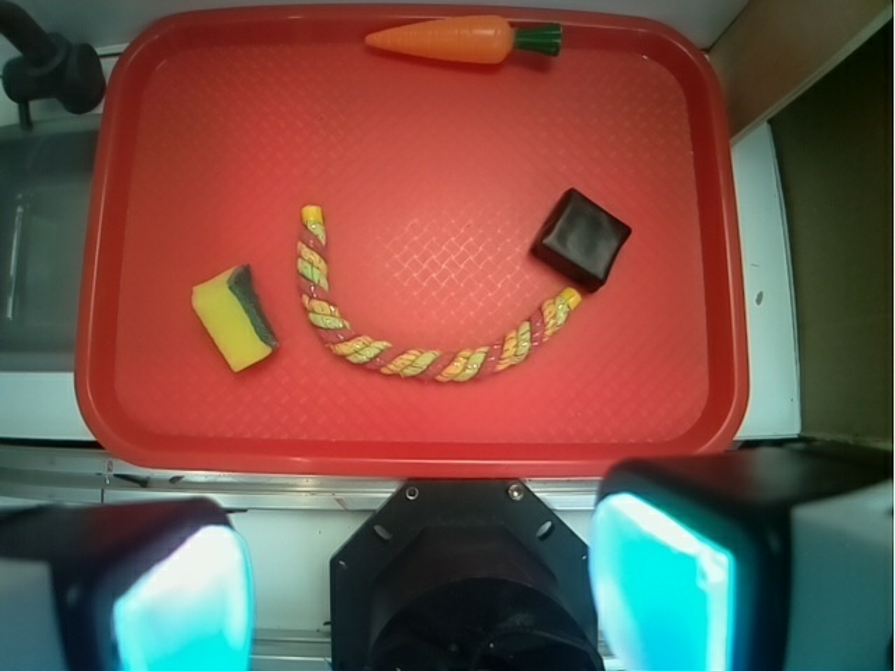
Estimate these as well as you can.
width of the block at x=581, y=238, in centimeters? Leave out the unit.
4.7

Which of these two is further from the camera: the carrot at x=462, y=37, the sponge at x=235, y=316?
carrot

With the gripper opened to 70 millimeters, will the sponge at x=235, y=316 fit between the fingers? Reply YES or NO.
YES

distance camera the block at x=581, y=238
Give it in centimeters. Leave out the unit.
27.5

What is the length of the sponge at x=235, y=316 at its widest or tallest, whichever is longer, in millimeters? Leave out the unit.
53

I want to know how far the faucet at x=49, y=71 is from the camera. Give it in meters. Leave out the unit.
0.276

